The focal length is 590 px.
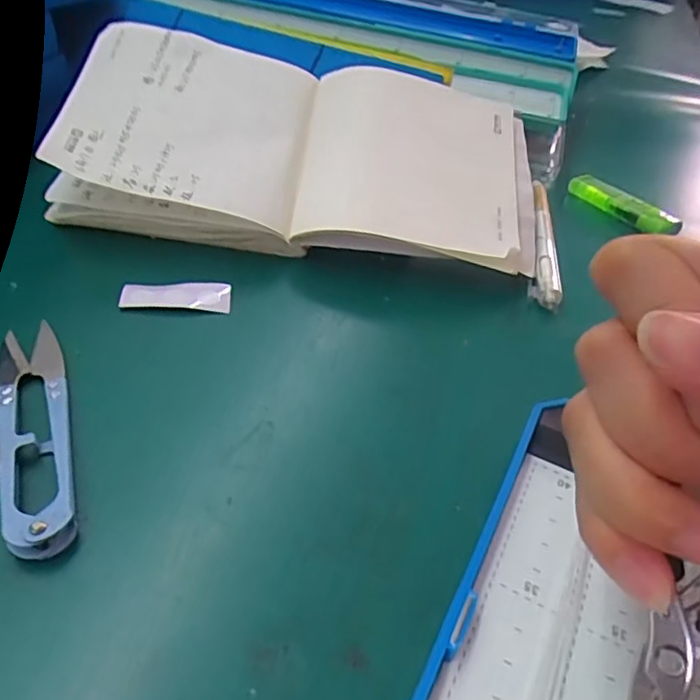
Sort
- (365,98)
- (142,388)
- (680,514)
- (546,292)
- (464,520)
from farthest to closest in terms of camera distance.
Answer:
(365,98), (546,292), (142,388), (464,520), (680,514)

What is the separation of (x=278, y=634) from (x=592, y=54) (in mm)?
657

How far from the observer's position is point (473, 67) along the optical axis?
46.6cm

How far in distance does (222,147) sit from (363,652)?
238 mm

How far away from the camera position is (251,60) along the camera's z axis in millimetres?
342

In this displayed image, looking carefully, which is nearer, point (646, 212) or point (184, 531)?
point (184, 531)

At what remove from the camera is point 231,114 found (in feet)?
1.024

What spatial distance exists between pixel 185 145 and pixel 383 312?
12.9cm

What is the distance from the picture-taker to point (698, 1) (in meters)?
1.131

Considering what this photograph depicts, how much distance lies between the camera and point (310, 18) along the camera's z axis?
0.499 meters

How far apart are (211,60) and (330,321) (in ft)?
0.588

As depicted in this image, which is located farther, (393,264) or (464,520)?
(393,264)

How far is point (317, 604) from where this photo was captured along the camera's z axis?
0.170 meters

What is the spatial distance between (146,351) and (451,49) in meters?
0.378

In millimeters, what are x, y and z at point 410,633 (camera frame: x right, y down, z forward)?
(17, 79, 165)

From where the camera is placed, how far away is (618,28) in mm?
906

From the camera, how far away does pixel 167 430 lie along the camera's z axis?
0.211m

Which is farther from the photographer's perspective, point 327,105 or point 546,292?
point 327,105

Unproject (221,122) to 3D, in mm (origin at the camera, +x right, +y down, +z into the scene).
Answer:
(-66, -118, 307)

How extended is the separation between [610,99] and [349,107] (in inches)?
13.40

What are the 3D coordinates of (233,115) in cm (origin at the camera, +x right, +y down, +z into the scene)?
(-6.1, -12.3, 31.2)

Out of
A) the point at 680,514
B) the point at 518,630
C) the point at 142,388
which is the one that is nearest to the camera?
the point at 680,514

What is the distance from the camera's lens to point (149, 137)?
292 millimetres
